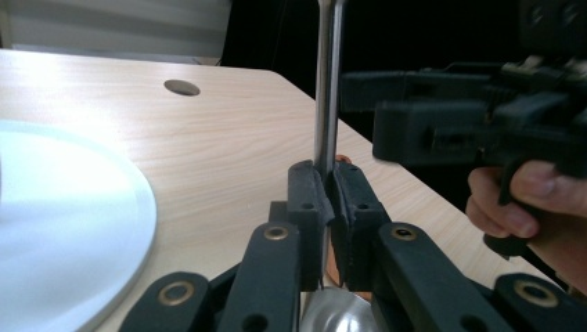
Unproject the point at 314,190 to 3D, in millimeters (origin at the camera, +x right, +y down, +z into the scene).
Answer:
(6, 7, 89)

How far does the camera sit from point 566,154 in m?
0.10

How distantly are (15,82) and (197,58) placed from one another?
145.9 cm

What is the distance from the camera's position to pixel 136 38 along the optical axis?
1369 millimetres

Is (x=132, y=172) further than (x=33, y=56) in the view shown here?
No

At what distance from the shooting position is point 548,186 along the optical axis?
0.447 ft

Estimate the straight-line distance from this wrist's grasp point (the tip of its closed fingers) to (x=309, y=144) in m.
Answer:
0.32

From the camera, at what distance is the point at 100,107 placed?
1.063 ft

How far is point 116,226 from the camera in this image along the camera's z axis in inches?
8.14

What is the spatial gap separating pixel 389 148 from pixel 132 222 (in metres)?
0.19

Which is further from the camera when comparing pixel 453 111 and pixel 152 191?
pixel 152 191

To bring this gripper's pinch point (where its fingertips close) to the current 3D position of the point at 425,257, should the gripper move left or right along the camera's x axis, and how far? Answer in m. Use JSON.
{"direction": "right", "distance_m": 0.018}

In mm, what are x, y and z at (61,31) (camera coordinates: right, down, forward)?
(-906, -528, 1162)

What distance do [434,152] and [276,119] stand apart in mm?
351

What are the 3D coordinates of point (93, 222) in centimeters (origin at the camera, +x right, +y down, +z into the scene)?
(-13.7, 3.8, 20.3)

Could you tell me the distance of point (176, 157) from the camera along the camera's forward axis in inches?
11.96

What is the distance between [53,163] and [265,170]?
0.617ft

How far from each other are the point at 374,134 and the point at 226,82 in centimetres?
41.7

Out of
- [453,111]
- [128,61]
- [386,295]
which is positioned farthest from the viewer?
[128,61]

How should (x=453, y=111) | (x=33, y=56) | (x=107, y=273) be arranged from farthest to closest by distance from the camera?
1. (x=33, y=56)
2. (x=107, y=273)
3. (x=453, y=111)

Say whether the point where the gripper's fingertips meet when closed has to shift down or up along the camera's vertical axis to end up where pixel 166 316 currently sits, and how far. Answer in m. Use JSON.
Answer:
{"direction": "down", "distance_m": 0.019}

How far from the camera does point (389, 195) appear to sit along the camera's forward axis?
394 millimetres

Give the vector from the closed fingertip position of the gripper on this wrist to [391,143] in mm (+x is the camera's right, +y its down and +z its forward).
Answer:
(29, -17, 6)

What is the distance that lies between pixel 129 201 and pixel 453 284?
231 mm

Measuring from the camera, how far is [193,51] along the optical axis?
1604 millimetres

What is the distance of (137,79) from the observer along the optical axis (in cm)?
39.9

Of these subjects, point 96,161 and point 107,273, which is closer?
point 107,273
